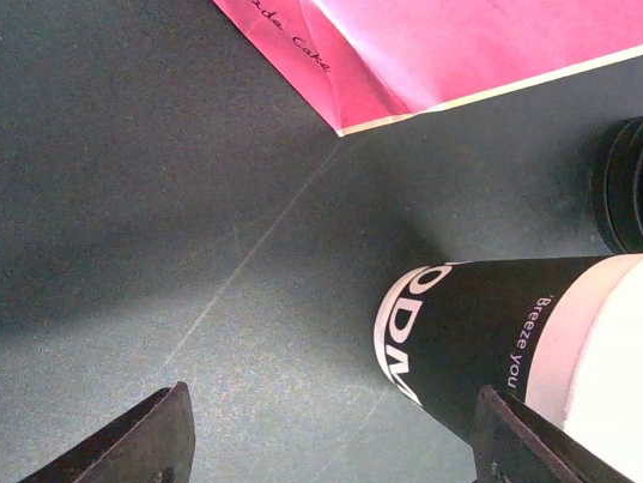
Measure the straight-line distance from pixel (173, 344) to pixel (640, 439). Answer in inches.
5.8
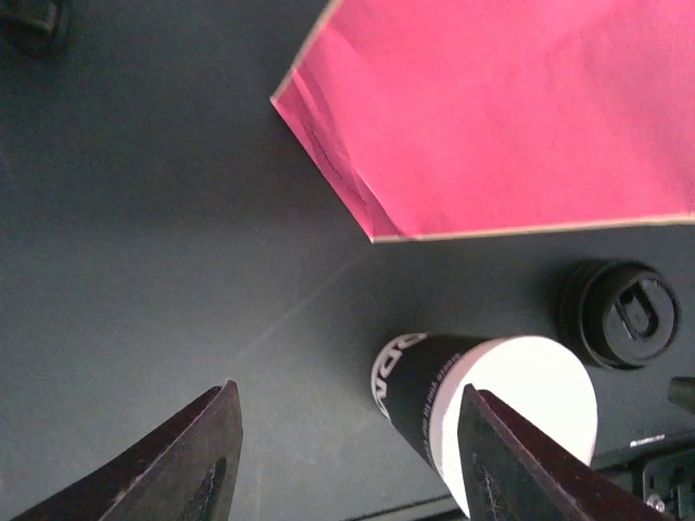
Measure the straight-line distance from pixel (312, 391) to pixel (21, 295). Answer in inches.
6.7
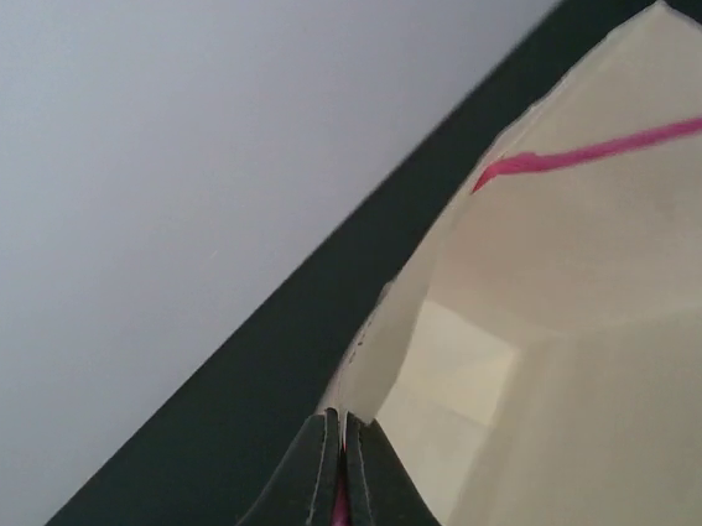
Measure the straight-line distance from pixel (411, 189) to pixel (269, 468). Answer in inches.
13.1
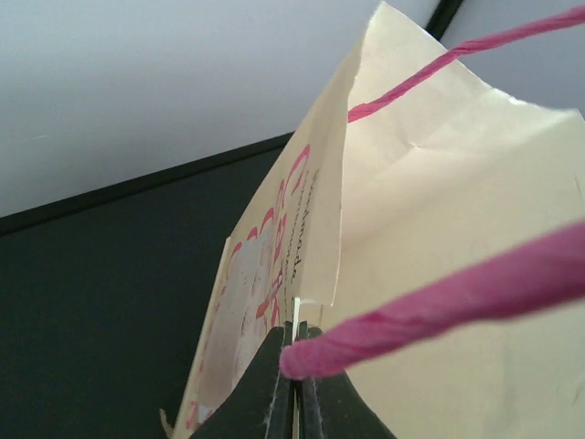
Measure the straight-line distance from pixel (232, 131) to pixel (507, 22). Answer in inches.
18.5
